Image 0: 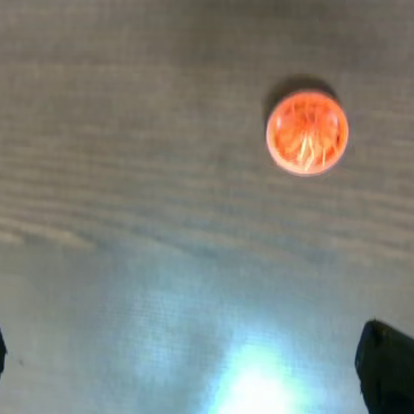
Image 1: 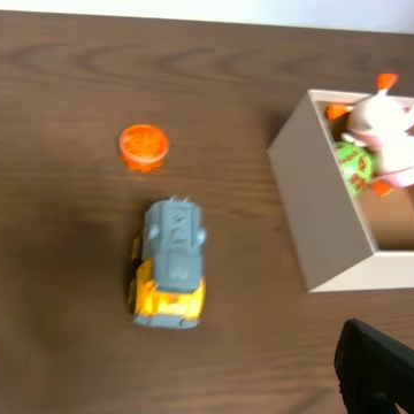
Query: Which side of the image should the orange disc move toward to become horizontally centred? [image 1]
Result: Right.
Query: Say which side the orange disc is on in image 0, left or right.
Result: Right.
